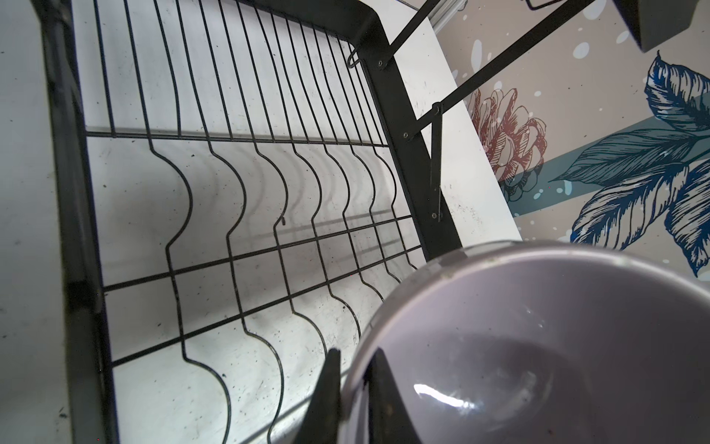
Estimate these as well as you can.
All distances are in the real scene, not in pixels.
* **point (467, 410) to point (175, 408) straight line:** 16.7 cm
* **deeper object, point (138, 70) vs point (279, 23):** point (279, 23)
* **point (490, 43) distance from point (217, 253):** 68.5 cm
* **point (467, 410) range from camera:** 11.4 cm
